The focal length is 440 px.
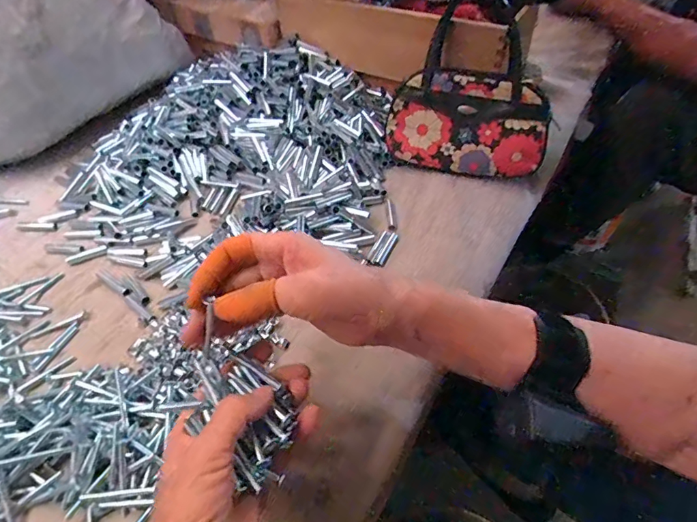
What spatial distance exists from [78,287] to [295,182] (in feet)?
0.877

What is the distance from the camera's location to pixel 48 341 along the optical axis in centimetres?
43.9

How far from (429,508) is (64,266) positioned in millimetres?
546

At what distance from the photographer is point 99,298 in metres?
0.475

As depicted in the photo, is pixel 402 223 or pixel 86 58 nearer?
pixel 402 223

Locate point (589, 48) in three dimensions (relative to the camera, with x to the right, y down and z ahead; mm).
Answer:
(389, -344, 713)

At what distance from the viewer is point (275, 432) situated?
291 mm

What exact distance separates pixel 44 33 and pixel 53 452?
47.9 cm

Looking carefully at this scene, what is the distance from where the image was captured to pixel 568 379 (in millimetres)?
310

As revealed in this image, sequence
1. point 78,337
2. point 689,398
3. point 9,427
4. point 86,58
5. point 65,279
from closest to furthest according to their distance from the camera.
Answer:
1. point 689,398
2. point 9,427
3. point 78,337
4. point 65,279
5. point 86,58

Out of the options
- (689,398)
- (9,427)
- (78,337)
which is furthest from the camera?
(78,337)

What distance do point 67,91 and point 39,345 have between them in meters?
0.337

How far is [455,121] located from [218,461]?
434 millimetres

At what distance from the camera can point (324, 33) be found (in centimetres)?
62.8

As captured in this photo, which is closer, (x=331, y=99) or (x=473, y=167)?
(x=473, y=167)

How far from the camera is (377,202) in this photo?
53.7cm

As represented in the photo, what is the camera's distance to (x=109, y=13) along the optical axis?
1.906 ft

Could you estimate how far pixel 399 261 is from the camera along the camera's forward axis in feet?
1.575

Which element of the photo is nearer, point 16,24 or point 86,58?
point 16,24

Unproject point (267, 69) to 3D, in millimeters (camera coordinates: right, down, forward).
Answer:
(-121, -285, 649)

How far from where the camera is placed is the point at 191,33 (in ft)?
2.428

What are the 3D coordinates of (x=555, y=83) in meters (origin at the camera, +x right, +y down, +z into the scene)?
(0.308, -0.266, 0.659)

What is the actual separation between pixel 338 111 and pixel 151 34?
325 mm
